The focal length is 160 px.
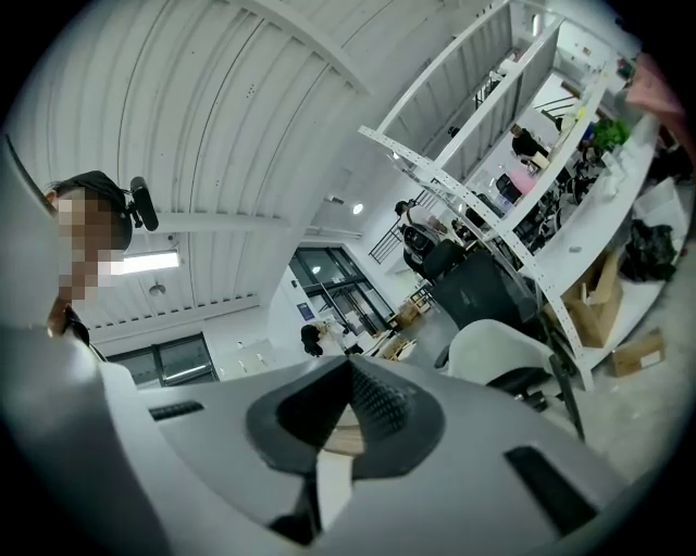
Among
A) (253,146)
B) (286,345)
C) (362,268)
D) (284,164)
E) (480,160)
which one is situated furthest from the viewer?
(362,268)

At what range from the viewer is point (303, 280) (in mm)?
4778

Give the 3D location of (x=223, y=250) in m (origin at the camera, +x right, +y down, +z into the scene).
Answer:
(-1.645, -0.309, 1.842)

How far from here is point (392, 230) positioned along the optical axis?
692.5 centimetres

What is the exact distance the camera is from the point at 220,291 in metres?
2.323

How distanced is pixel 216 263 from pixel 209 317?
116.6 centimetres

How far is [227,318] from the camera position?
2.510 meters

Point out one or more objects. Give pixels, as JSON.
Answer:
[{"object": "rack", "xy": [524, 253]}]

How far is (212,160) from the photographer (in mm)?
1028

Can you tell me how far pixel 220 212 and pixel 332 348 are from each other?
3042 mm

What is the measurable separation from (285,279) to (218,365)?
2428mm

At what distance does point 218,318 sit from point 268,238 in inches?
69.22

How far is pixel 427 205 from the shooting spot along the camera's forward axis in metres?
5.810

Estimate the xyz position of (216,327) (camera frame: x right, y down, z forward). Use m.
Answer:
(-2.264, 0.928, 2.303)

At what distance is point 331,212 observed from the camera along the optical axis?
5.882 meters

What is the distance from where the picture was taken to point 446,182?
2.049 ft

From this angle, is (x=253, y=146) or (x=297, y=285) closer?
(x=253, y=146)

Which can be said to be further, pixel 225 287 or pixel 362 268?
pixel 362 268
